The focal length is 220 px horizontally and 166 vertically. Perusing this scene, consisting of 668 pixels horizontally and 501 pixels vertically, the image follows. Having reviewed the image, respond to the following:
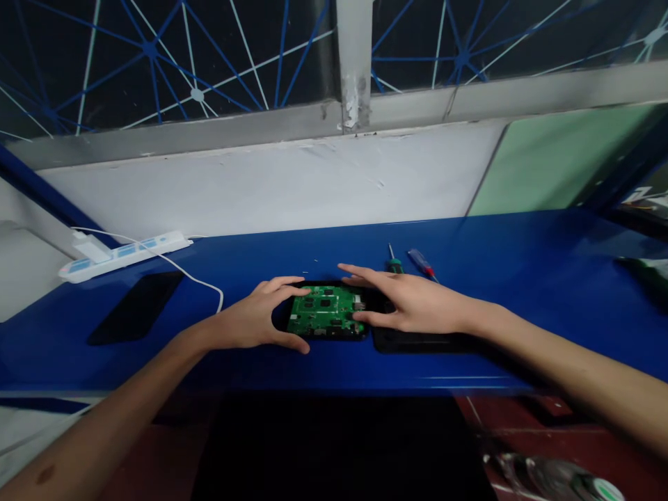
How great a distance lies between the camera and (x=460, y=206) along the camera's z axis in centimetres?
51.9

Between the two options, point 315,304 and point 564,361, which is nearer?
point 564,361

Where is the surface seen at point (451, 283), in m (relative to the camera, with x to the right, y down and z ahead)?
(0.390, 0.146, 0.763)

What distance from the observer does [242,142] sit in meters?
0.438

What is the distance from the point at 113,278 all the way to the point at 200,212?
0.257 m

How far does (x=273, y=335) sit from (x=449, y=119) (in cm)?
60.7

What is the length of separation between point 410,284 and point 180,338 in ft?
0.828

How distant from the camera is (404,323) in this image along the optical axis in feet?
0.792

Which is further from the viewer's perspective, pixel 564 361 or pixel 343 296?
pixel 343 296

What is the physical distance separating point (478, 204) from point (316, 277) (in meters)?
0.434

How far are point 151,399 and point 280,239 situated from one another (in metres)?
0.394

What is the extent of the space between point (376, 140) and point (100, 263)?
639 mm

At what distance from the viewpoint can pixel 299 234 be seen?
21.33 inches

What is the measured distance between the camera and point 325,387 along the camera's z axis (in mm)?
262

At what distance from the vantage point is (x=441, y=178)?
46.2 cm

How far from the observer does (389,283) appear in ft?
0.825

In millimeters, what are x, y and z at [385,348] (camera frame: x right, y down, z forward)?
(59, 152, 263)

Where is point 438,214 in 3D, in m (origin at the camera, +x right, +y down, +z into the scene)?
(0.246, -0.113, 0.535)

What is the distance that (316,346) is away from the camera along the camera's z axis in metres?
0.256

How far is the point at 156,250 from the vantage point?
0.477 m
